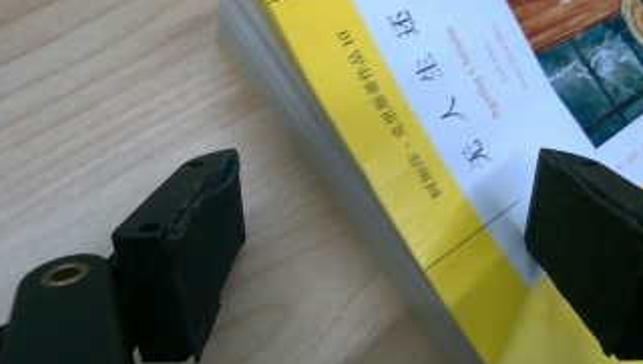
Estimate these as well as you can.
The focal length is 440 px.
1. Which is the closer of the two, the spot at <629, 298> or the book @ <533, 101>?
the spot at <629, 298>
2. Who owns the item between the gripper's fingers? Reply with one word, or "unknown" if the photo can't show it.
Unknown
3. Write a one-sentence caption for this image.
A gripper's black fingers are positioned around the edge of a paperback on a light wooden surface.
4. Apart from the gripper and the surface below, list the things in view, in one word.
Book
